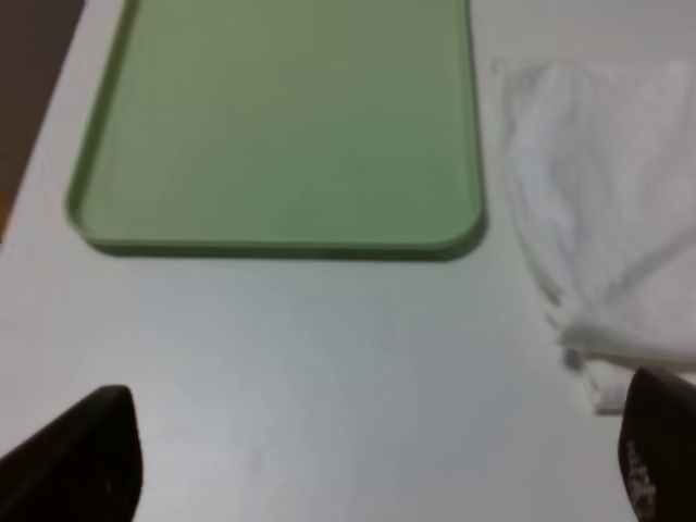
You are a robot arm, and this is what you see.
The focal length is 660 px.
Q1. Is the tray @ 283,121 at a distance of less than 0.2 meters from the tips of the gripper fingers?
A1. no

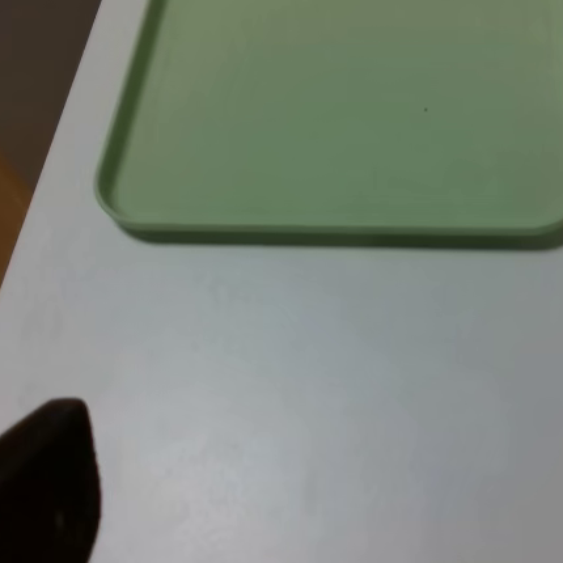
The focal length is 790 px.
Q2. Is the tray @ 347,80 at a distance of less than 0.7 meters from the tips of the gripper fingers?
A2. yes

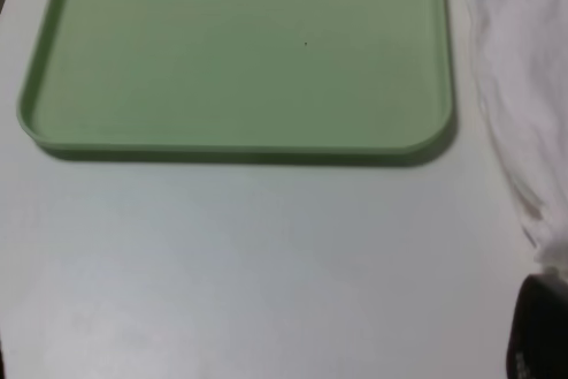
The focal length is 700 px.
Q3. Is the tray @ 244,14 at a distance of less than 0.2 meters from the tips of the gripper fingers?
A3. no

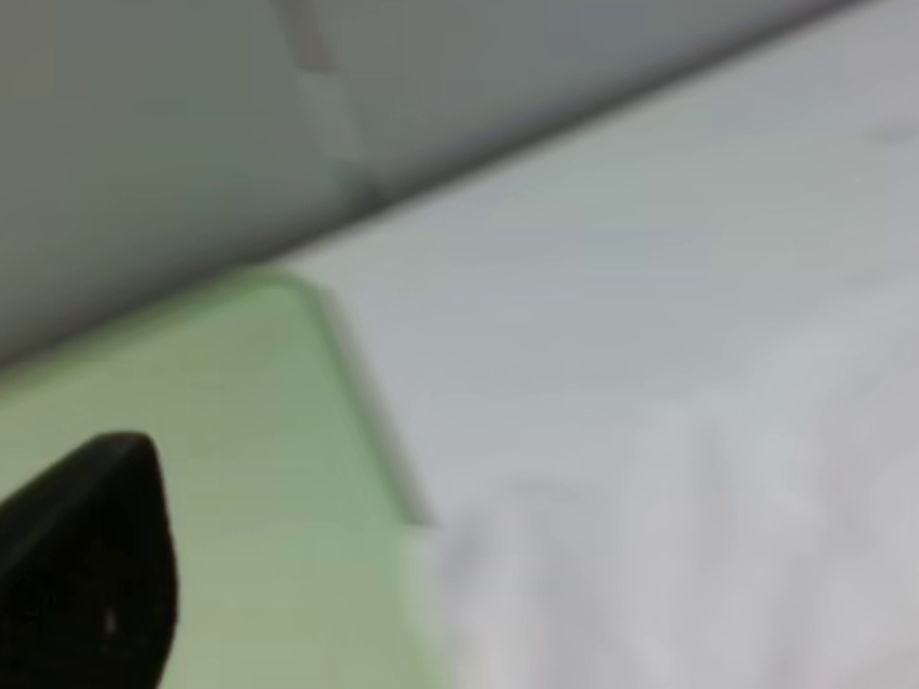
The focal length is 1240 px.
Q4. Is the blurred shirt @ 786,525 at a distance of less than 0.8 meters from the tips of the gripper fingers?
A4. yes

